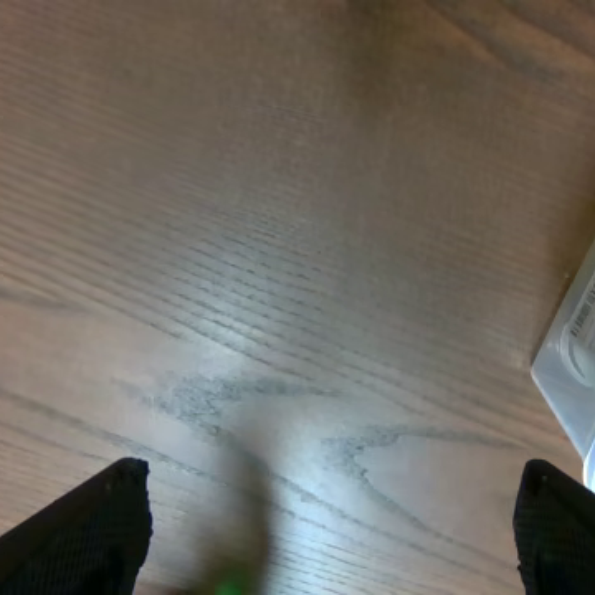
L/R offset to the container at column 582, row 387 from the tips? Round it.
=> Right 11 cm
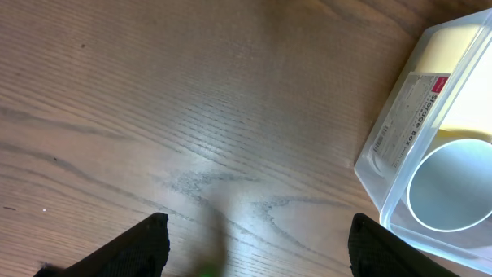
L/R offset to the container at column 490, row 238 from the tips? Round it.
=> Right 28 cm
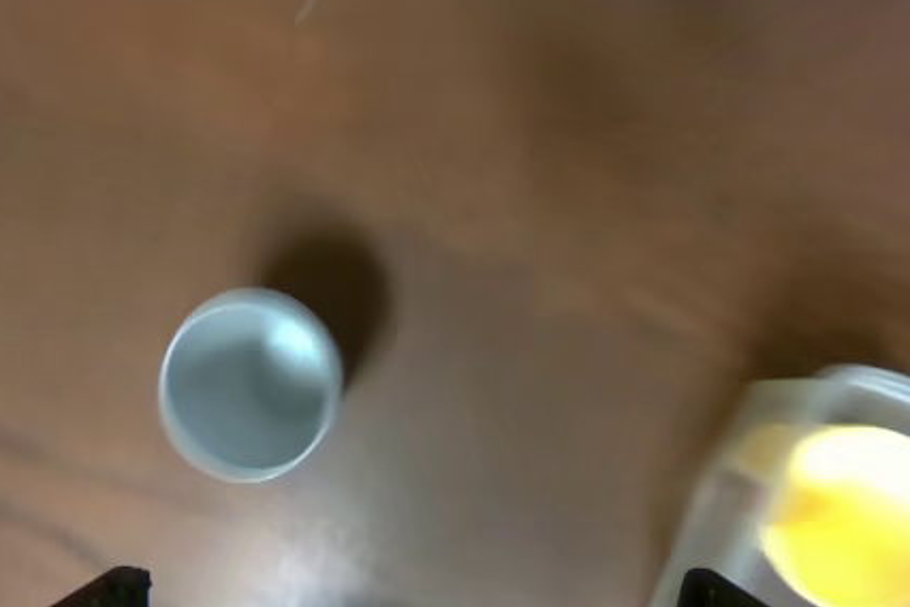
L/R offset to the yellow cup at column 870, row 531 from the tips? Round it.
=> Right 20 cm
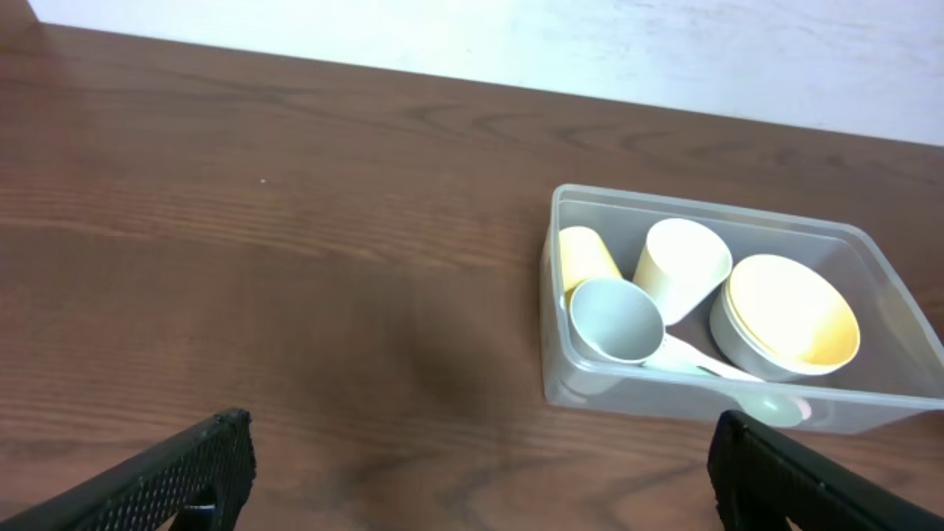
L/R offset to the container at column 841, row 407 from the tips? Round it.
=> Right 27 cm
